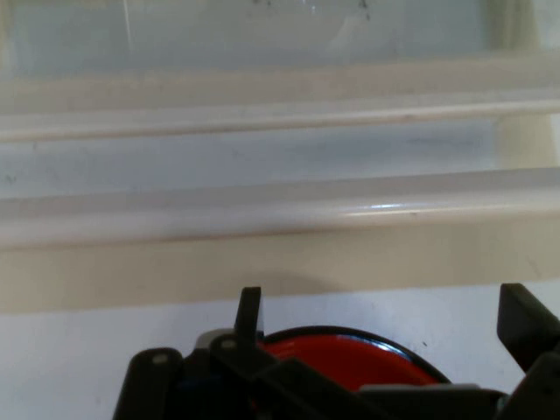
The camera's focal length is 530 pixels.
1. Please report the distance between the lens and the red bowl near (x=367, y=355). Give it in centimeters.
24.4 centimeters
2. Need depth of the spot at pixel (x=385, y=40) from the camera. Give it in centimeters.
37.3 centimeters
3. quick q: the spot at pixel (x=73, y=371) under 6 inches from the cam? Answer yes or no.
no
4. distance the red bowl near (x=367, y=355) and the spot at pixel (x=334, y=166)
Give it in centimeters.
13.6 centimeters
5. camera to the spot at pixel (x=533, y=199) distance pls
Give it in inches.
8.3 inches
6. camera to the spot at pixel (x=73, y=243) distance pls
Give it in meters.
0.214 meters
